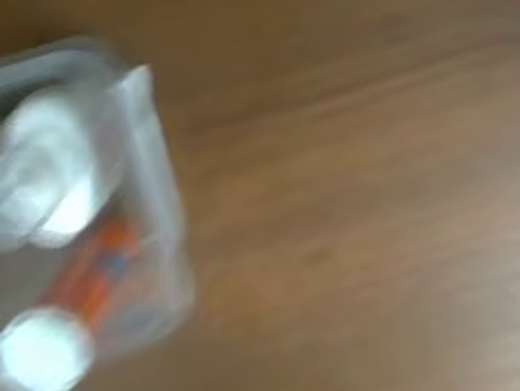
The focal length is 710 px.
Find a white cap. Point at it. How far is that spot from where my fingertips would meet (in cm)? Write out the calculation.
Where the fingertips would meet: at (220, 360), depth ~ 9.5 cm
White cap: at (40, 354), depth ~ 27.5 cm
Ahead = object depth - fingertip depth = 27.5 - 9.5 = 18.0 cm
Right of the fingertips ~ -7.0 cm
Down from the fingertips ~ 6.4 cm
Straight-line distance = sqrt(ahead**2 + right**2 + down**2) = sqrt(18.0**2 + (-7.0)**2 + 6.4**2) = 20.3 cm
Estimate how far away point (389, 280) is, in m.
0.398
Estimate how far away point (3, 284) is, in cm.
41.4
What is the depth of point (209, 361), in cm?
41.1
